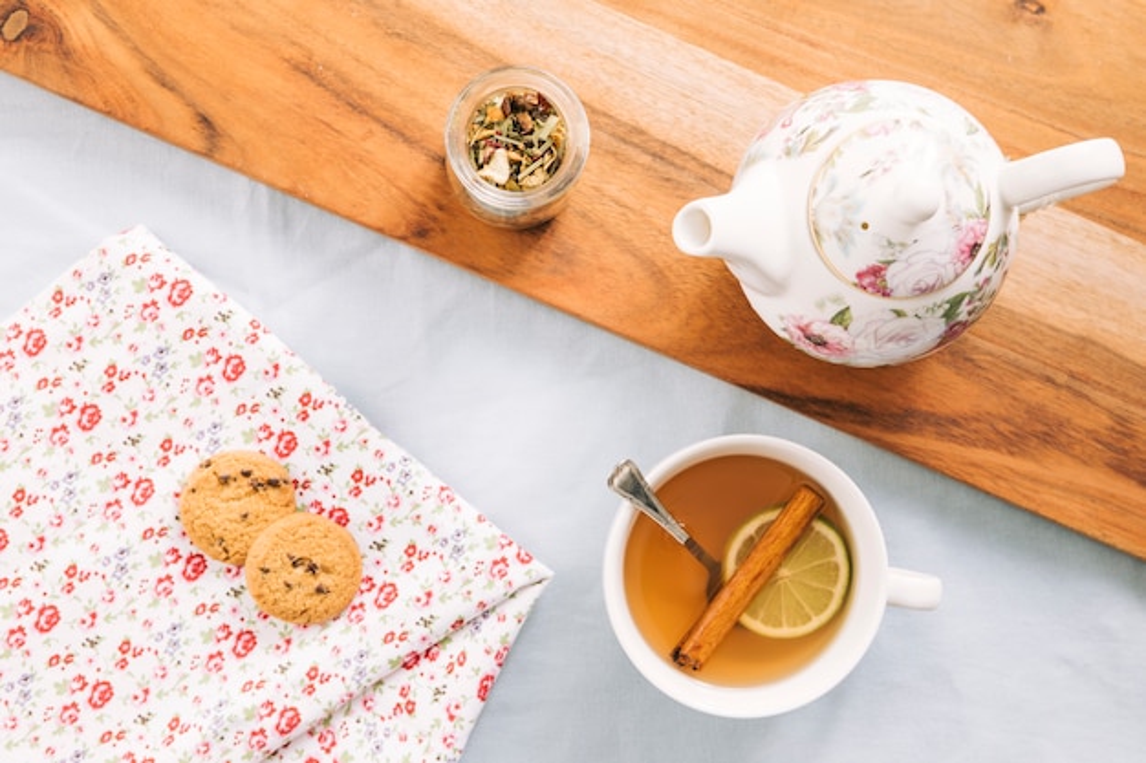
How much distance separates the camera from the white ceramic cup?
66.0 centimeters
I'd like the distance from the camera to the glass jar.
67.4 centimeters
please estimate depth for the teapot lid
55.4 centimeters
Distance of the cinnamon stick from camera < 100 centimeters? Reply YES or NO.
YES
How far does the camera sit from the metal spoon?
65.5 centimeters
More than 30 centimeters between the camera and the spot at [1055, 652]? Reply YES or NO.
YES
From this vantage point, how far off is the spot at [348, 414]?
71.1 centimeters
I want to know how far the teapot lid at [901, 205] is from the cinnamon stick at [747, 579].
19.2 centimeters
